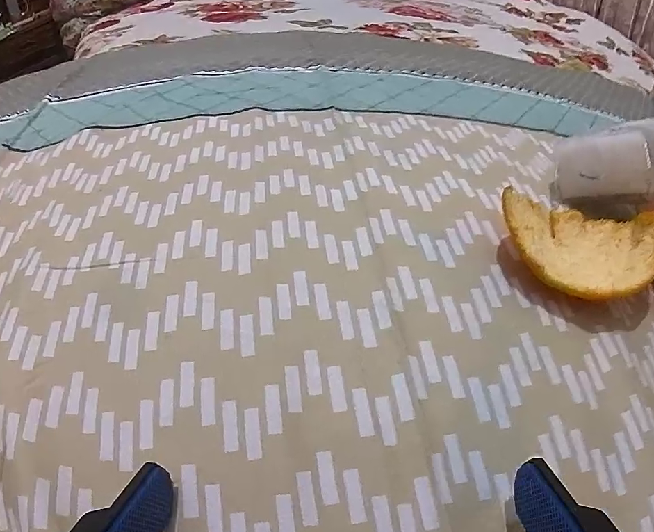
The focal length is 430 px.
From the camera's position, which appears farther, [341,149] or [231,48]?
[231,48]

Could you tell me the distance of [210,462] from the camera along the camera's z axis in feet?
0.371

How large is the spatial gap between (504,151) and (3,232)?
0.292 metres

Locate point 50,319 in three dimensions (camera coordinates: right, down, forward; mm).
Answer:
(-109, 15, 142)

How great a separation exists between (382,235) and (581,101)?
1.164ft

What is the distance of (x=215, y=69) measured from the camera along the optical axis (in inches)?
12.64

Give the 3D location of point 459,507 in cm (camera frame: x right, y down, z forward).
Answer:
(4.0, 7.0, 10.7)

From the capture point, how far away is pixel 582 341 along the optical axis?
152 millimetres

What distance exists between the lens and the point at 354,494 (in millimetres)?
109

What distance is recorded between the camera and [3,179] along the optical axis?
208 millimetres

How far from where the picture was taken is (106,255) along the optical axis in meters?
0.166

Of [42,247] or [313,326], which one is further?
[42,247]

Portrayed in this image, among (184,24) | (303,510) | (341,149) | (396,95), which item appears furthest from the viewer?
(184,24)

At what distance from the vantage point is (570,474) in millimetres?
114

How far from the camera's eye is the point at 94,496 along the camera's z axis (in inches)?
3.99

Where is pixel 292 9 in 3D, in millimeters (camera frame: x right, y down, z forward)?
(-77, -557, 797)

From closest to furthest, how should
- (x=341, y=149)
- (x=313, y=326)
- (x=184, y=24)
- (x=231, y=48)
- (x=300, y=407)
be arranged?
(x=300, y=407) < (x=313, y=326) < (x=341, y=149) < (x=231, y=48) < (x=184, y=24)

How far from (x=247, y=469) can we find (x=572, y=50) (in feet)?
3.485

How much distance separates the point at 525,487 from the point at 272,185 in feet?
0.539

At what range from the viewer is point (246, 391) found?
0.129 m

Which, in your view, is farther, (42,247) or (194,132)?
(194,132)

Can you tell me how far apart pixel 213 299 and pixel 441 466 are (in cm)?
9.8

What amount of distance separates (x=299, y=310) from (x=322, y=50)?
31.4 centimetres
